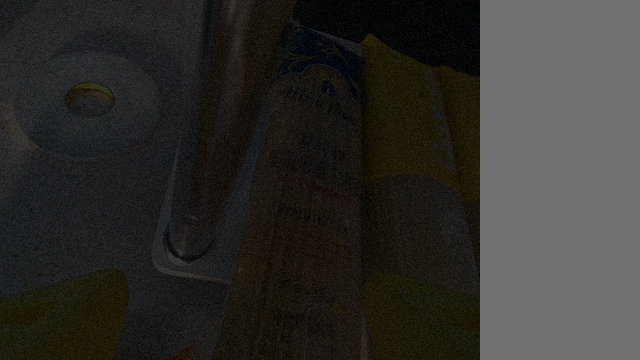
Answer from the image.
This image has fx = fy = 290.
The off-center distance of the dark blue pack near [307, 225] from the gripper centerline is 0.04 meters right.
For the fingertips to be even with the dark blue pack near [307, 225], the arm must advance 0.07 meters.
